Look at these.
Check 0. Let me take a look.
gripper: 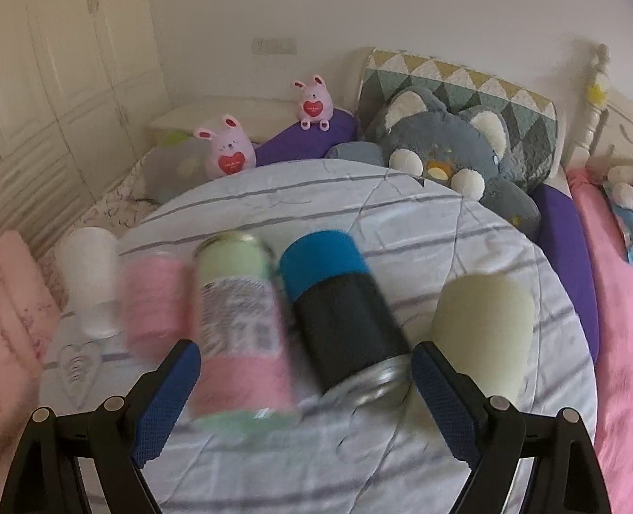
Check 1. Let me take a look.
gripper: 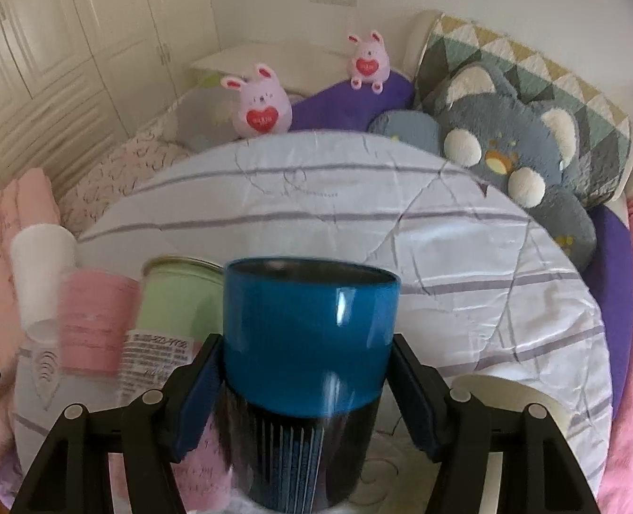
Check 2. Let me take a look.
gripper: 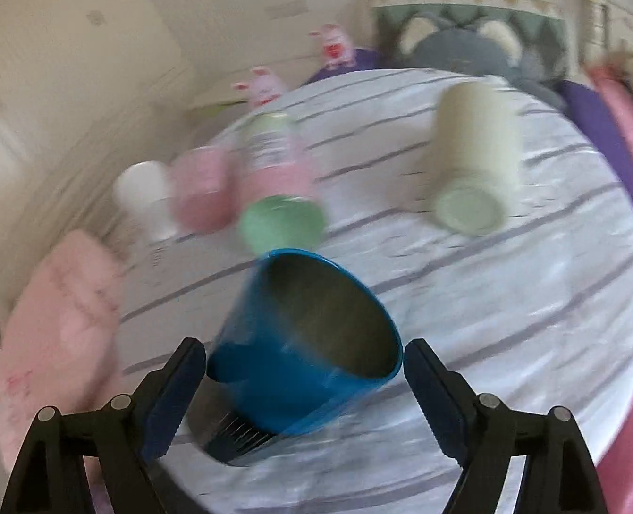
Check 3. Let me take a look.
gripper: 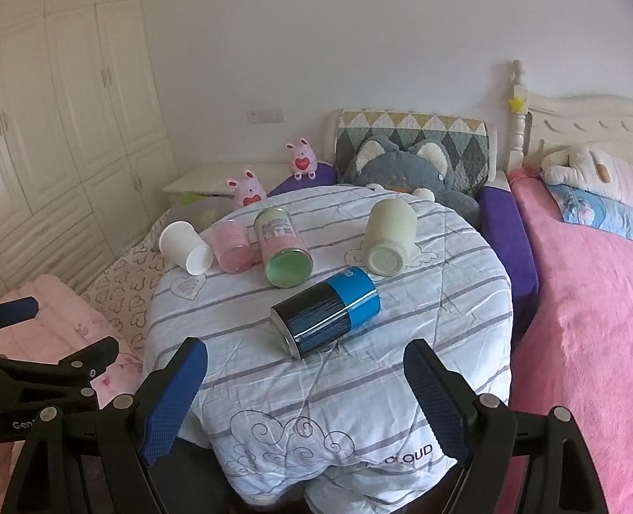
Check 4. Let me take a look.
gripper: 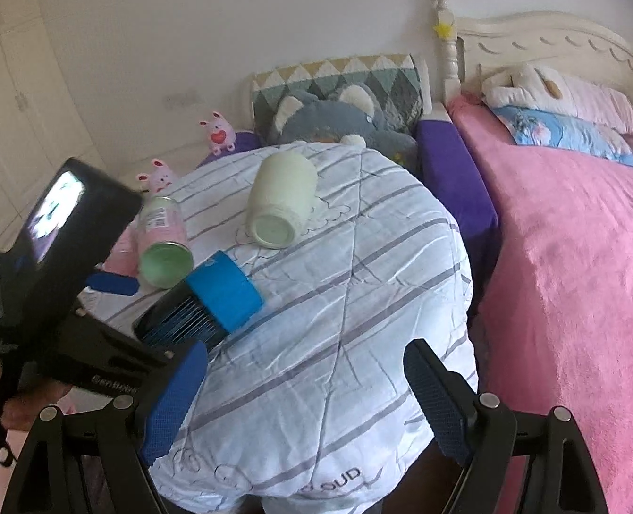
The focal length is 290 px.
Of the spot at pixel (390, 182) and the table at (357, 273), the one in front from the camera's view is the table at (357, 273).
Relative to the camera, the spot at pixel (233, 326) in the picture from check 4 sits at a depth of 0.24 metres.
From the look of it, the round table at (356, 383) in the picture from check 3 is 0.27 metres from the camera.
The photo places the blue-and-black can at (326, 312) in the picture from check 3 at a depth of 0.29 metres.
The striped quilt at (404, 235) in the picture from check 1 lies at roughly 0.22 metres from the camera.
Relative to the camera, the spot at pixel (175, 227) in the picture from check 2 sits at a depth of 0.29 metres.
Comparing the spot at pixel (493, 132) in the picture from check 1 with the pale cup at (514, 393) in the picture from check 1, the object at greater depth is the spot at pixel (493, 132) in the picture from check 1.
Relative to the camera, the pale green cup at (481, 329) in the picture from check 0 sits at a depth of 0.15 metres.
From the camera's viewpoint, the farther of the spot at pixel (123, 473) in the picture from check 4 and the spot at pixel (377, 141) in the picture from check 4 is the spot at pixel (377, 141) in the picture from check 4.
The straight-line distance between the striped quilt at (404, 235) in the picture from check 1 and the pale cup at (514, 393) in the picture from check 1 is 0.14 metres.
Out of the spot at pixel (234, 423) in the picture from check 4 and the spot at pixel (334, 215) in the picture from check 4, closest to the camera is the spot at pixel (234, 423) in the picture from check 4.
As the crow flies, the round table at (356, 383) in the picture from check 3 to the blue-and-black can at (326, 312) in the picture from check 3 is 0.08 metres.
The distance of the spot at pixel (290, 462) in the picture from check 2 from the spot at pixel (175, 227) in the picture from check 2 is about 0.26 metres.
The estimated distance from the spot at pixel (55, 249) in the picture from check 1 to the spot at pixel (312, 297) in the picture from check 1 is 0.23 metres.
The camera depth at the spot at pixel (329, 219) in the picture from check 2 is 0.23 metres.
